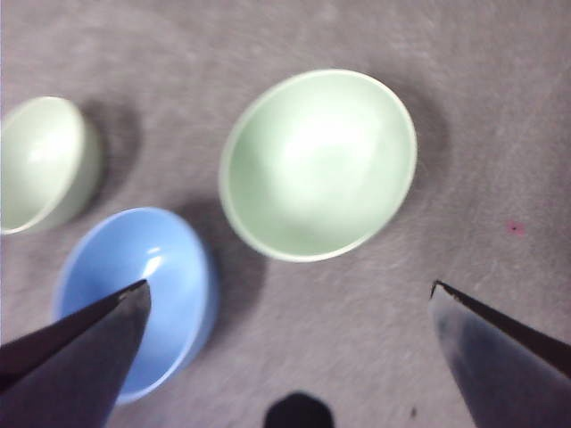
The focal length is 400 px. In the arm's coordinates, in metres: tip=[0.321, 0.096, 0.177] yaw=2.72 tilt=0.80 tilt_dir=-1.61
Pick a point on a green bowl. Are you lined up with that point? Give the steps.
Green bowl: at (318, 165)
Spot straight below the gripper: (374, 328)
Gap right in the image ≈ -0.036 m
Gap up in the image ≈ 0.126 m
Image right, in the arm's axes = (cos(yaw), sin(yaw)) = (cos(2.72), sin(2.72)) = (-0.912, 0.409)
Image up, in the arm's axes = (-sin(yaw), cos(yaw)) = (-0.409, -0.912)
Move = gap right × image right + gap up × image up = -0.036 × (-0.912, 0.409) + 0.126 × (-0.409, -0.912) = (-0.019, -0.130) m
Target = tip + move = (0.321, 0.096) + (-0.019, -0.130) = (0.302, -0.034) m
Distance to move = √((-0.019)² + (-0.130)²) = 0.131 m
Lined up (within 0.02 m)? 0.131 ≥ 0.02, so no
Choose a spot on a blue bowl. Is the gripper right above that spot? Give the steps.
Blue bowl: at (149, 244)
Spot straight below the gripper: (374, 328)
Gap right in the image ≈ -0.186 m
Gap up in the image ≈ 0.071 m
Image right, in the arm's axes = (cos(yaw), sin(yaw)) = (cos(2.72), sin(2.72)) = (-0.912, 0.409)
Image up, in the arm's axes = (-sin(yaw), cos(yaw)) = (-0.409, -0.912)
Move = gap right × image right + gap up × image up = -0.186 × (-0.912, 0.409) + 0.071 × (-0.409, -0.912) = (0.141, -0.141) m
Target = tip + move = (0.321, 0.096) + (0.141, -0.141) = (0.462, -0.045) m
Distance to move = √(0.141² + (-0.141)²) = 0.199 m
Lined up (within 0.02 m)? 0.199 ≥ 0.02, so no
